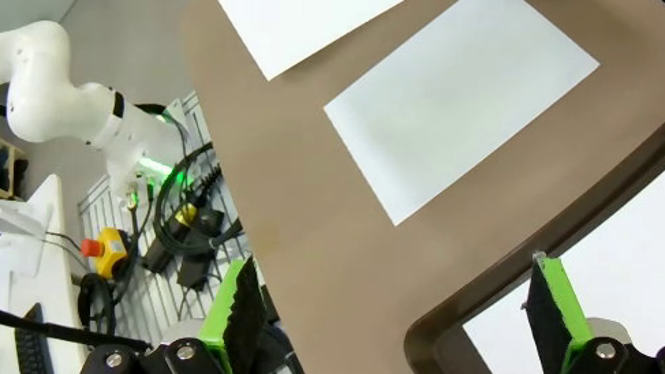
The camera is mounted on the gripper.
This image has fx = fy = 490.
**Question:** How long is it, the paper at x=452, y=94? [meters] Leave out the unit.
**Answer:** 0.295

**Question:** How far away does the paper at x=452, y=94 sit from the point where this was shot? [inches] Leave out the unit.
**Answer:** 23.2

